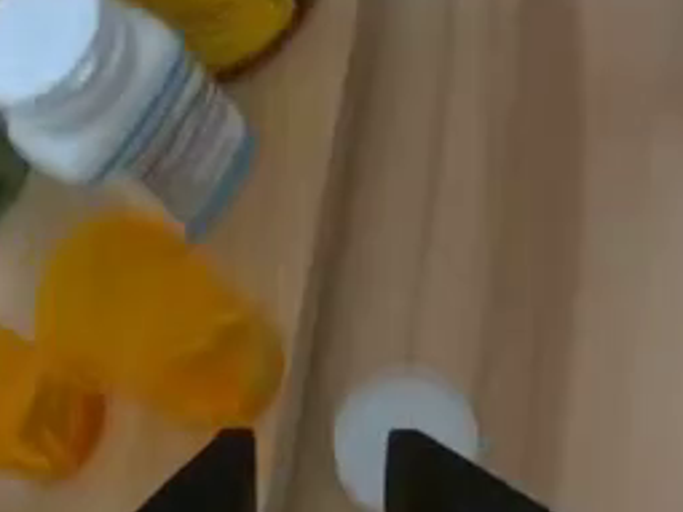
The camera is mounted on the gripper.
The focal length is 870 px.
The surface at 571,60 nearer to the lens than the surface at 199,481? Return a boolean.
False
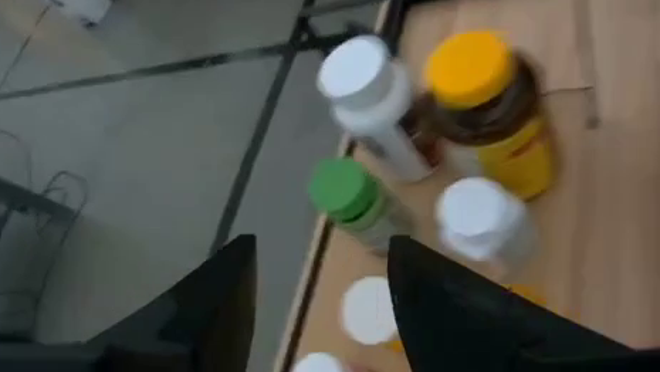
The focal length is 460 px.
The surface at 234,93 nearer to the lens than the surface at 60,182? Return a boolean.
True
